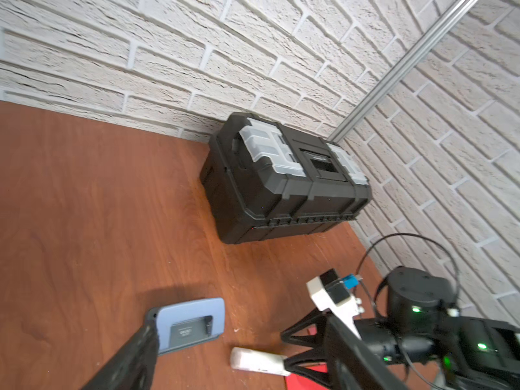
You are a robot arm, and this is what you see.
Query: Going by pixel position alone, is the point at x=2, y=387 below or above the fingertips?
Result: below
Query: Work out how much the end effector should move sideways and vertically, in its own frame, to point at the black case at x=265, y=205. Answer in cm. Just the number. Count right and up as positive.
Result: 3.5, -8.2
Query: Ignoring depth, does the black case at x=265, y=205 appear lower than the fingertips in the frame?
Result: no
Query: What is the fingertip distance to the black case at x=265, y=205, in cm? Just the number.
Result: 27.4
